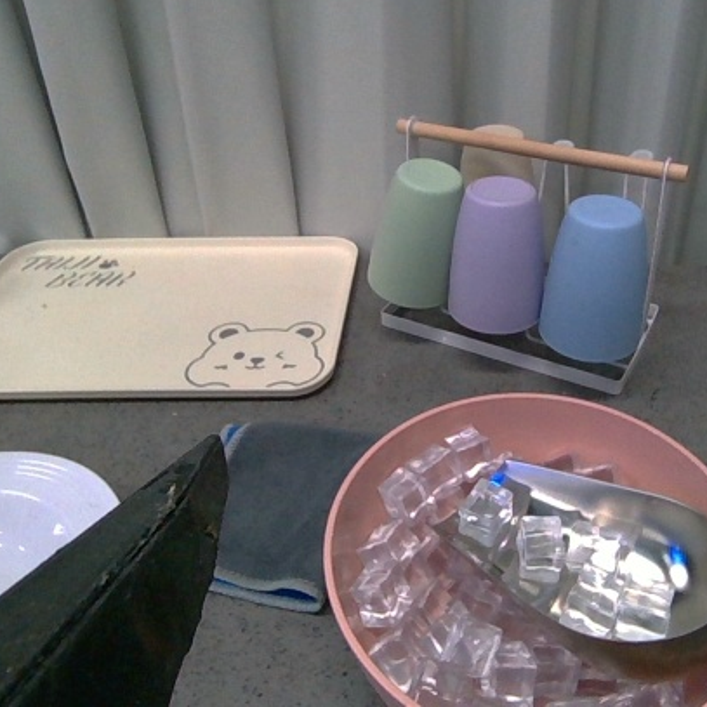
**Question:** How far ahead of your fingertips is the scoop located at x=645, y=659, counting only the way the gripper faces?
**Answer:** Around 9.0 cm to go.

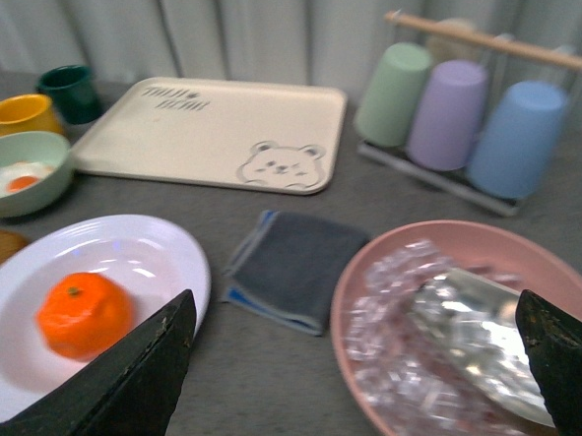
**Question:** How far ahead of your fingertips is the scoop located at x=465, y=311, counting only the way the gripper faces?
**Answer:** Around 14.3 cm to go.

